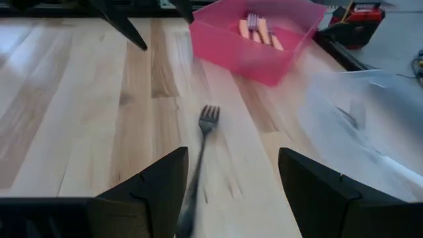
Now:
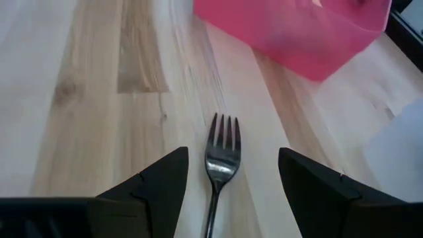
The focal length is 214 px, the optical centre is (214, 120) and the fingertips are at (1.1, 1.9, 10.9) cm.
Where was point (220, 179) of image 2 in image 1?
[207, 129]
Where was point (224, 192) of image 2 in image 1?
[209, 138]
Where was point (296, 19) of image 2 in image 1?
[249, 51]
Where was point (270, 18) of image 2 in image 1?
[236, 52]
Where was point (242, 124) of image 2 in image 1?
[223, 110]
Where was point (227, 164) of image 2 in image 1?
[210, 122]
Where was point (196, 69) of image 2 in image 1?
[195, 84]
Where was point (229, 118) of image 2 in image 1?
[214, 106]
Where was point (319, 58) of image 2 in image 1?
[269, 71]
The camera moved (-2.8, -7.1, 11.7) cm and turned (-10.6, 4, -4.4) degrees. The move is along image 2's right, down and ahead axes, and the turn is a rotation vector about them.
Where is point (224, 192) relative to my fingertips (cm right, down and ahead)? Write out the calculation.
Match in image 1: (209, 138)
Lens distortion: small
Corrected for the turn = (209, 138) rotated by (10.6, -4, 4.4) degrees = (194, 97)
Disparity in y = 97 − 192 = -95 px
Pixels from centre = 97 − 120 = -23 px
Depth = (focal length × move down − pixels from centre × move ahead) / disparity = (214 × (-7.1) − (-23) × 11.7) / (-95) = (-1519.4 − (-269.1)) / (-95) = -1250.3 / (-95) = 13.2 cm
Right of the camera = (x − centre x) × depth / focal length = (224 − 214) × 13.2 / 214 = 0.6 cm
Down from the camera = (y − centre y) × depth / focal length = (192 − 120) × 13.2 / 214 = 4.4 cm
Offset = (right, down, depth) − fingertips = (0.6, 4.4, 13.2) − (1.1, 1.9, 10.9) = (-0.5, 2.5, 2.3) cm
Would closing now pinch that exact spot? no
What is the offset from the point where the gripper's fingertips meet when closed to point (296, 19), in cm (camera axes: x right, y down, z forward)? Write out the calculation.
Match in image 1: (249, 51)
Lens distortion: small
Corrected for the turn = (249, 51) rotated by (10.6, -4, 4.4) degrees = (243, 8)
Disparity in x = 243 − 296 = -53 px
Pixels from centre = 243 − 214 = 29 px
Depth = (focal length × move right − pixels from centre × move ahead) / disparity = (214 × (-2.8) − 29 × 11.7) / (-53) = (-599.2 − 339.3) / (-53) = -938.5 / (-53) = 17.7 cm
Right of the camera = (x − centre x) × depth / focal length = (296 − 214) × 17.7 / 214 = 6.8 cm
Down from the camera = (y − centre y) × depth / focal length = (19 − 120) × 17.7 / 214 = -8.4 cm
Offset = (right, down, depth) − fingertips = (6.8, -8.4, 17.7) − (1.1, 1.9, 10.9) = (5.7, -10.3, 6.8) cm
Would closing now pinch that exact spot? no
